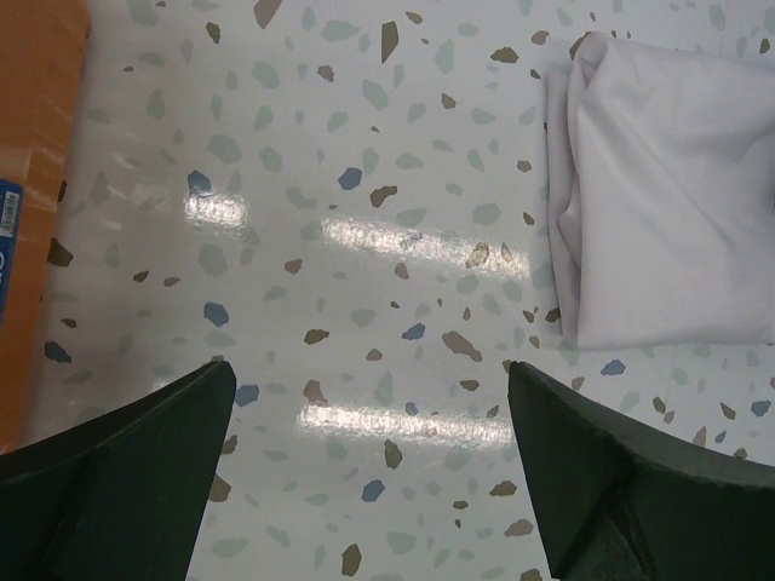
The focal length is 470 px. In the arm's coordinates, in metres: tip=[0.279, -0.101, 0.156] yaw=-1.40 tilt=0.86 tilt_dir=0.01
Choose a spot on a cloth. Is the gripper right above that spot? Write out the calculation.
Cloth: pixel (660, 133)
Where the gripper would land: (334, 335)
Error right in the picture ≈ 0.218 m
Error up in the picture ≈ 0.137 m
Picture right, in the arm's axes = (cos(yaw), sin(yaw)) = (cos(-1.40), sin(-1.40)) = (0.170, -0.985)
Picture up, in the arm's axes = (-sin(yaw), cos(yaw)) = (0.985, 0.170)
Move = error right * picture right + error up * picture up = 0.218 * (0.170, -0.985) + 0.137 * (0.985, 0.170) = (0.172, -0.191) m
New position = tip + move = (0.279, -0.101) + (0.172, -0.191) = (0.451, -0.292) m
Length of the move = sqrt(0.172^2 + (-0.191)^2) = 0.257 m
Lined up (within 0.02 m)? 0.257 >= 0.02, so no
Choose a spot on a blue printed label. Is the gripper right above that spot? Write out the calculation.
Blue printed label: pixel (12, 193)
Where the gripper would land: (334, 335)
Error right in the picture ≈ -0.137 m
Error up in the picture ≈ 0.064 m
Picture right, in the arm's axes = (cos(yaw), sin(yaw)) = (cos(-1.40), sin(-1.40)) = (0.170, -0.985)
Picture up, in the arm's axes = (-sin(yaw), cos(yaw)) = (0.985, 0.170)
Move = error right * picture right + error up * picture up = -0.137 * (0.170, -0.985) + 0.064 * (0.985, 0.170) = (0.040, 0.146) m
New position = tip + move = (0.279, -0.101) + (0.040, 0.146) = (0.319, 0.045) m
Length of the move = sqrt(0.040^2 + 0.146^2) = 0.151 m
Lined up (within 0.02 m)? 0.151 >= 0.02, so no
